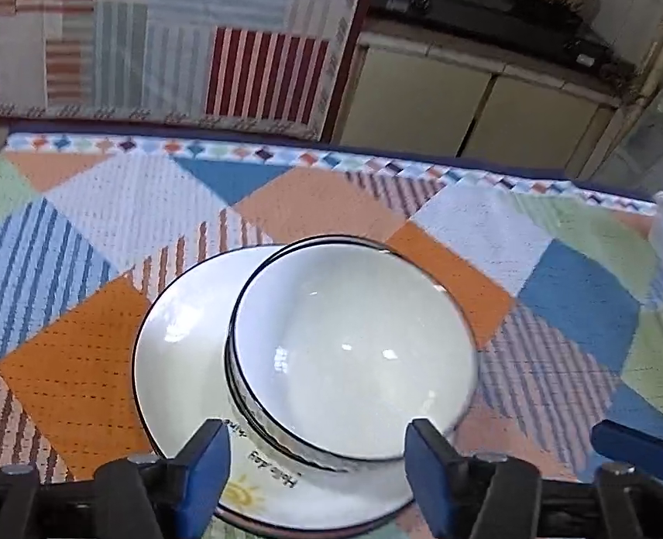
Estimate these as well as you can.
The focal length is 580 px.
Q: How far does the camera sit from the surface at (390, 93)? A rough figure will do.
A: The camera is 132 cm from the surface at (390, 93).
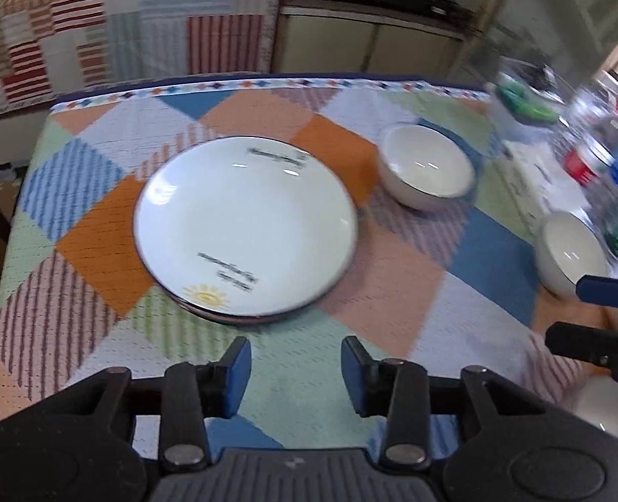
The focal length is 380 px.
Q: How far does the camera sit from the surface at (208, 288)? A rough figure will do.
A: The camera is 31 cm from the surface at (208, 288).
